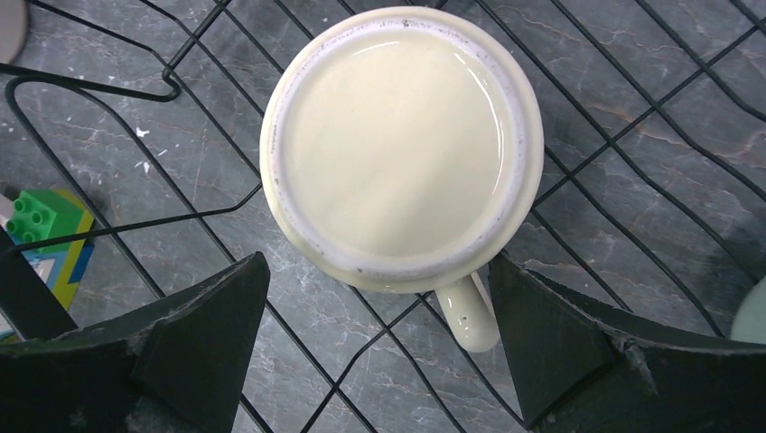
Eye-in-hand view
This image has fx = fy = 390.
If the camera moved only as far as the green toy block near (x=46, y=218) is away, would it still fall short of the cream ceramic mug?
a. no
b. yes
a.
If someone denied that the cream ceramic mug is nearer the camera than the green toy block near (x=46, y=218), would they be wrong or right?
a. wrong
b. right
a.
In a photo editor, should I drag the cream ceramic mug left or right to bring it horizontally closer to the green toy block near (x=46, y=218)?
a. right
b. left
b.
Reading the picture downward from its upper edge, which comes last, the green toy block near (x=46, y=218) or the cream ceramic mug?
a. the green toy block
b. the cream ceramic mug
a.
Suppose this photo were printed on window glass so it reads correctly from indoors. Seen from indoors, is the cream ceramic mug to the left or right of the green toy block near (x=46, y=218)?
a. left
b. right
b.
